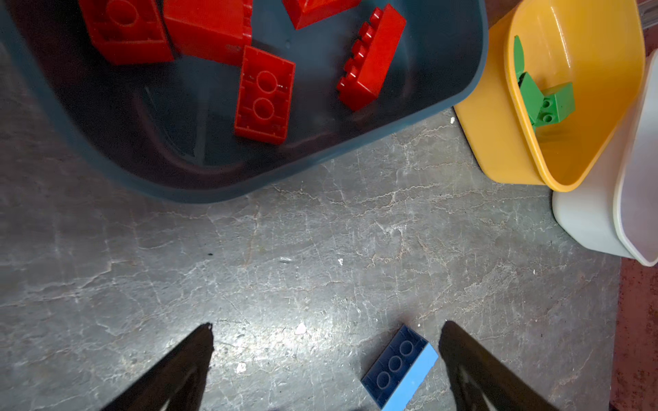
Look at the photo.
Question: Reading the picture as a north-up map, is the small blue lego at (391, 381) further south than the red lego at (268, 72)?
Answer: yes

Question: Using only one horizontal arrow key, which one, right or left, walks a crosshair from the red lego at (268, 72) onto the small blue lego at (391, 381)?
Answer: right

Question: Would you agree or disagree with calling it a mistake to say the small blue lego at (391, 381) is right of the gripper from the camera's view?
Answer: disagree

